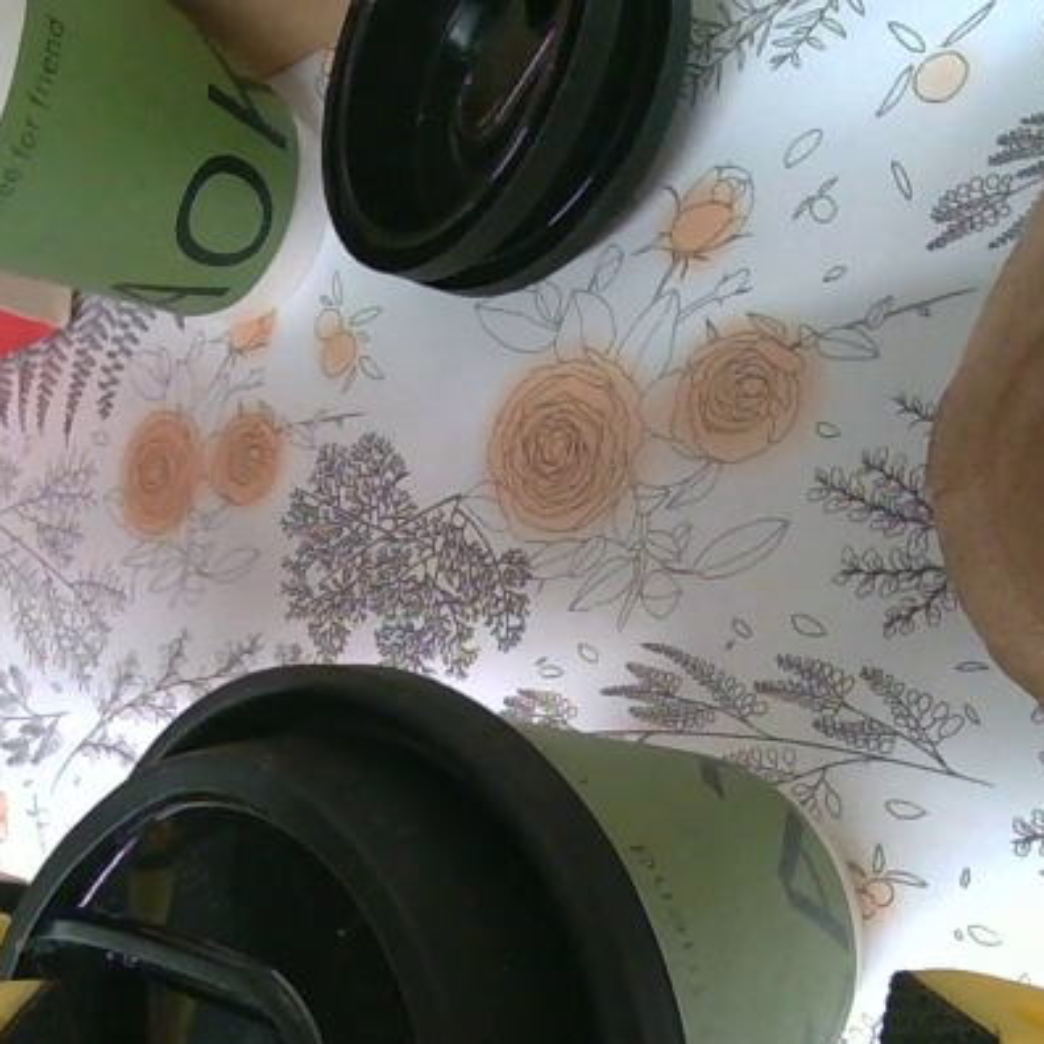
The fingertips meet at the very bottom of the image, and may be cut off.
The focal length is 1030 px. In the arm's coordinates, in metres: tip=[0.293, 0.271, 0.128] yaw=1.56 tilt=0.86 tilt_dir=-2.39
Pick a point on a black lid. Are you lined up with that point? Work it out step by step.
Black lid: pixel (330, 1003)
Spot straight below the gripper: (482, 1024)
Gap right in the image: about -0.013 m
Gap up in the image: about 0.002 m
Image right, in the arm's axes = (cos(yaw), sin(yaw)) = (cos(1.56), sin(1.56)) = (0.011, 1.000)
Image up, in the arm's axes = (-sin(yaw), cos(yaw)) = (-1.000, 0.011)
Move = gap right * image right + gap up * image up = -0.013 * (0.011, 1.000) + 0.002 * (-1.000, 0.011) = (-0.002, -0.013) m
Goal = tip + move = (0.293, 0.271) + (-0.002, -0.013) = (0.291, 0.258) m
Length of the move = sqrt((-0.002)^2 + (-0.013)^2) = 0.013 m
Lined up (within 0.02 m)? 0.013 < 0.02, so yes
